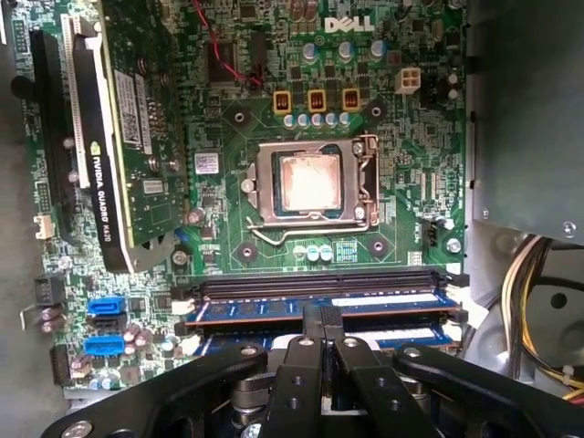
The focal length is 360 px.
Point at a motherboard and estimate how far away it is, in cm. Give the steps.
Pixel: (234, 139)
Edge pixels: (33, 194), (463, 194)
Apparent size = 463 - 33 = 430 px
Real size ≈ 24.4 cm
Distance from the camera = focal length · real size / apparent size = 360 · 24.4 / 430 = 20.4 cm
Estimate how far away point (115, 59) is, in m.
0.129
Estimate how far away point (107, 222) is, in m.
0.134
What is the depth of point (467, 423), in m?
0.093
